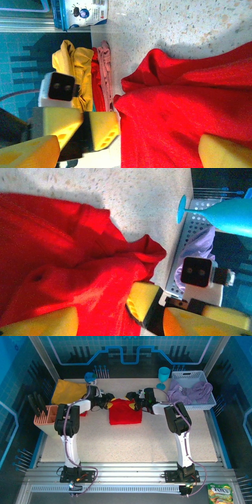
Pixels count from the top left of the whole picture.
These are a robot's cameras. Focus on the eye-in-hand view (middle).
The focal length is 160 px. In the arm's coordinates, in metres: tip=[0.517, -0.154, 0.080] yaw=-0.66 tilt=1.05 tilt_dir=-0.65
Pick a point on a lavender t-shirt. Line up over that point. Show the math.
Lavender t-shirt: pixel (197, 245)
Spot straight below the gripper: (84, 299)
Offset right in the image ≈ 0.411 m
Offset up in the image ≈ -0.104 m, ignoring height (the point only appears above the landing spot because of the viewpoint)
Image right, in the arm's axes = (cos(yaw), sin(yaw)) = (cos(-0.66), sin(-0.66)) = (0.790, -0.613)
Image up, in the arm's axes = (-sin(yaw), cos(yaw)) = (0.613, 0.790)
Move = offset right × image right + offset up × image up = 0.411 × (0.790, -0.613) + (-0.104) × (0.613, 0.790) = (0.261, -0.334) m
Target = tip + move = (0.517, -0.154) + (0.261, -0.334) = (0.778, -0.488) m
Distance to move = √(0.261² + (-0.334)²) = 0.424 m
Already lined up (within 0.02 m)? 0.424 ≥ 0.02, so no
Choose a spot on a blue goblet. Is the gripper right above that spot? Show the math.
Blue goblet: pixel (222, 212)
Spot straight below the gripper: (84, 299)
Offset right in the image ≈ 0.381 m
Offset up in the image ≈ -0.005 m, ignoring height (the point only appears above the landing spot because of the viewpoint)
Image right, in the arm's axes = (cos(yaw), sin(yaw)) = (cos(-0.66), sin(-0.66)) = (0.790, -0.613)
Image up, in the arm's axes = (-sin(yaw), cos(yaw)) = (0.613, 0.790)
Move = offset right × image right + offset up × image up = 0.381 × (0.790, -0.613) + (-0.005) × (0.613, 0.790) = (0.298, -0.238) m
Target = tip + move = (0.517, -0.154) + (0.298, -0.238) = (0.815, -0.392) m
Distance to move = √(0.298² + (-0.238)²) = 0.381 m
Lined up (within 0.02 m)? 0.381 ≥ 0.02, so no
